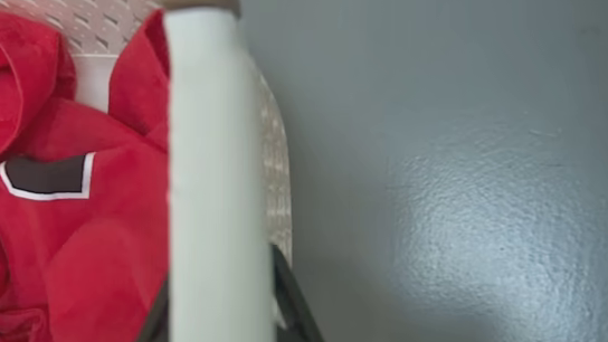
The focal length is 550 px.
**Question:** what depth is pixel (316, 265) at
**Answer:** 0.199 m

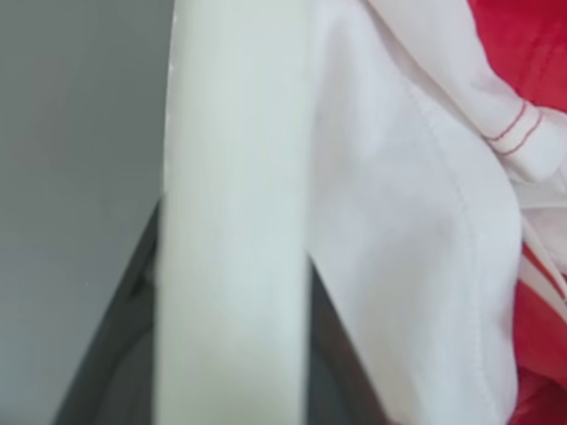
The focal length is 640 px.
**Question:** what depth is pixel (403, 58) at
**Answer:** 0.134 m

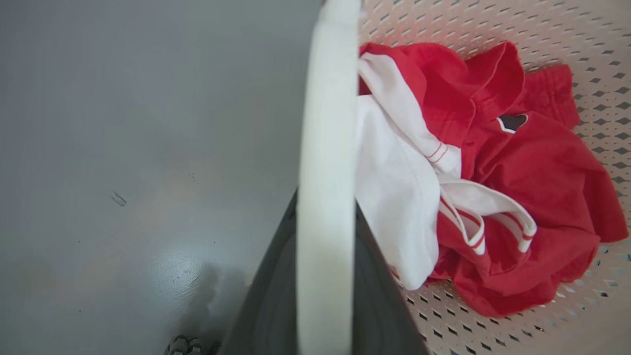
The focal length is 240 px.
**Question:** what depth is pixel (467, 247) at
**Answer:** 0.132 m

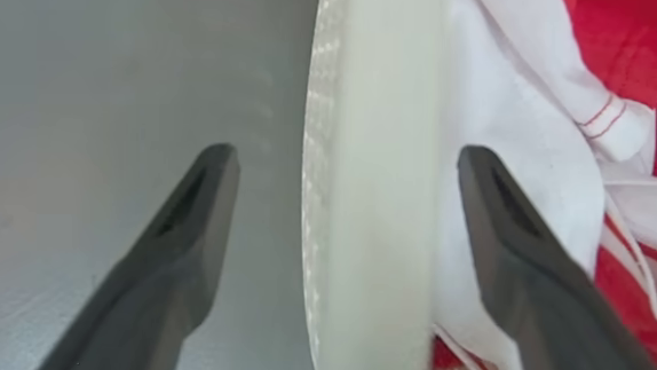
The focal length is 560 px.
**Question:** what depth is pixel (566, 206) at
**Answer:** 0.138 m

